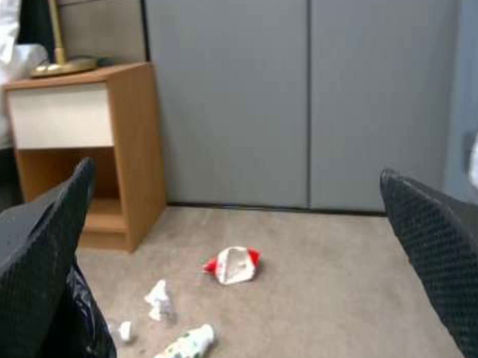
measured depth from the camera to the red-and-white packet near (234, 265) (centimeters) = 92.1
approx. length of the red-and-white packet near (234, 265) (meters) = 0.152
